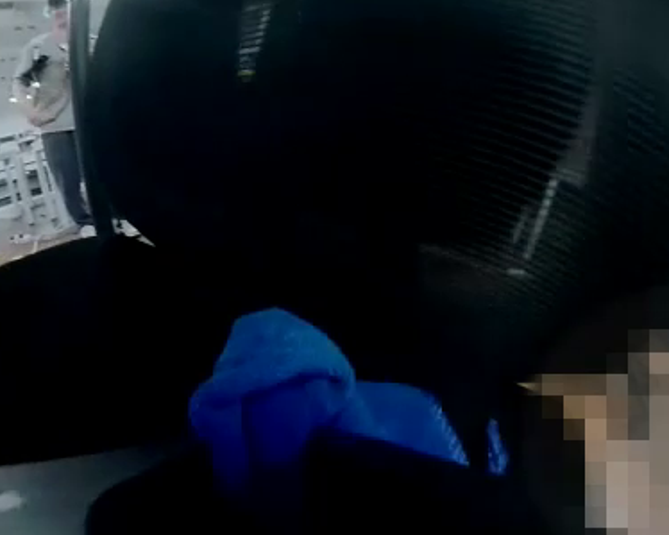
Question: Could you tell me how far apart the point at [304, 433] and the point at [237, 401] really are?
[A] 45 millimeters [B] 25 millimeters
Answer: B

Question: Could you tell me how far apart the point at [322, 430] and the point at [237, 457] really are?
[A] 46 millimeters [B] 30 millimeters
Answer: B

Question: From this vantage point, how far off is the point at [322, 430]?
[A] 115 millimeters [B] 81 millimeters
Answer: B

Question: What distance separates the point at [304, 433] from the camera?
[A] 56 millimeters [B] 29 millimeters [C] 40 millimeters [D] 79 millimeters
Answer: D

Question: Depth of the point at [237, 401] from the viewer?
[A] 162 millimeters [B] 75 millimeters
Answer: B

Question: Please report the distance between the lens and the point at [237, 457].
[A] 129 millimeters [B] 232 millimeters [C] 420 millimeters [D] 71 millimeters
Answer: D

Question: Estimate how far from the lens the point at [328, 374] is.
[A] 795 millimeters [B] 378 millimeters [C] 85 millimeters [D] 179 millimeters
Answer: C

